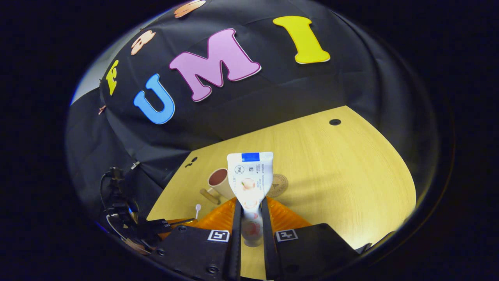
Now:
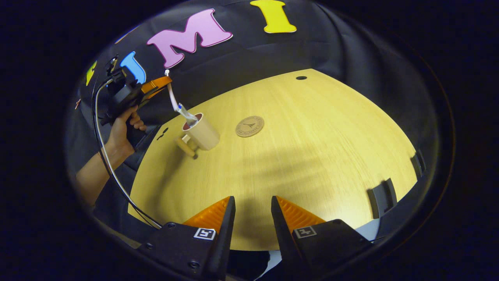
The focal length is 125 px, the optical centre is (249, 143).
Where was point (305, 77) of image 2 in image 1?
[339, 121]
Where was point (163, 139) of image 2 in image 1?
[191, 171]
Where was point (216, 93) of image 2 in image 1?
[246, 130]
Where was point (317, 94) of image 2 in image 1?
[349, 148]
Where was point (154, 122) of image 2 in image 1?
[183, 147]
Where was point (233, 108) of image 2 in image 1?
hidden
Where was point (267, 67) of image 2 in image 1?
[299, 106]
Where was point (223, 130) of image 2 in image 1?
hidden
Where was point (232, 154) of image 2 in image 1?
hidden
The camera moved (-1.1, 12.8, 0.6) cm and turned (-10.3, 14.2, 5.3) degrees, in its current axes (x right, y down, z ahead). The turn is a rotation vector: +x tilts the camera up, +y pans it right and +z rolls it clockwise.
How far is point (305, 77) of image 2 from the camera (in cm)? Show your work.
Match in image 1: (339, 121)
Lens distortion: too large to triangulate
Depth by eye ≈ 46.7 cm
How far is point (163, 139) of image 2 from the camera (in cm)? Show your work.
Match in image 1: (191, 171)
Lens distortion: too large to triangulate
Depth by eye ≈ 59.1 cm
